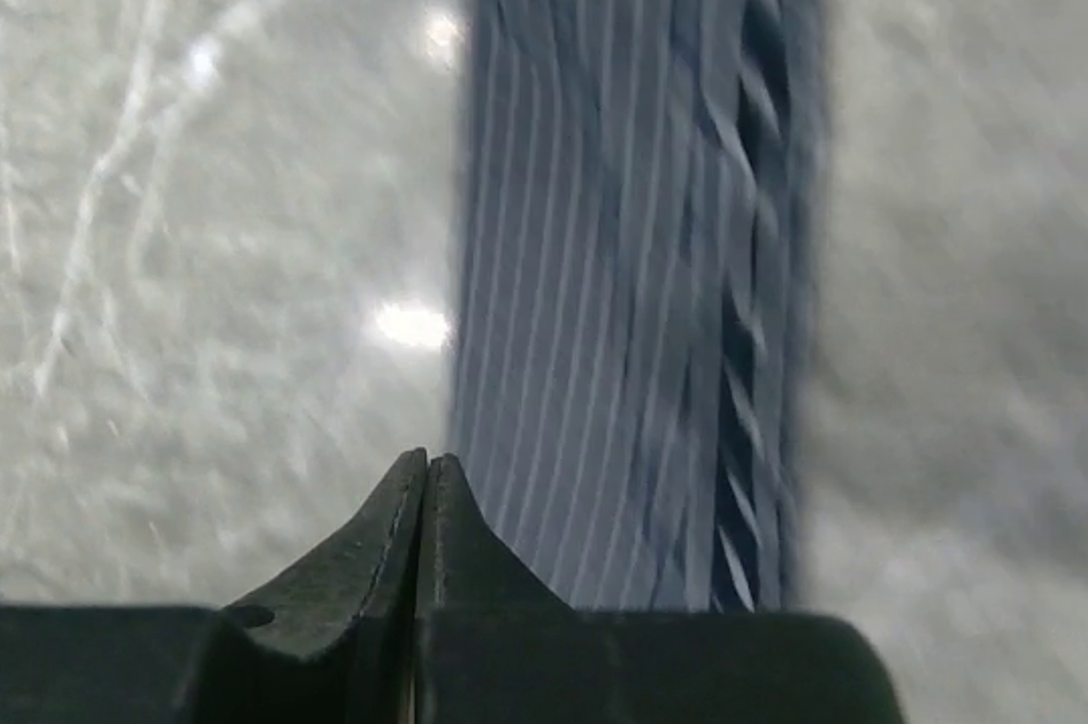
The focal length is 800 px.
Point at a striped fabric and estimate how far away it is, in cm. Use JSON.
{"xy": [646, 110], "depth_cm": 19.7}
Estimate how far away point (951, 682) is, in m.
0.189
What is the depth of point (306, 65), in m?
0.242
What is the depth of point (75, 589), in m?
0.358
